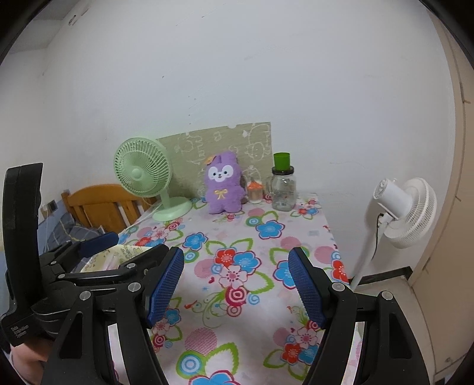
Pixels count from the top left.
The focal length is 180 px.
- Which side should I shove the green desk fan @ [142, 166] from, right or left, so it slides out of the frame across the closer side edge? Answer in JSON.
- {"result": "right"}
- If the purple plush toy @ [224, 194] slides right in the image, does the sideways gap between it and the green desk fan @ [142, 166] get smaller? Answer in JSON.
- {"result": "no"}
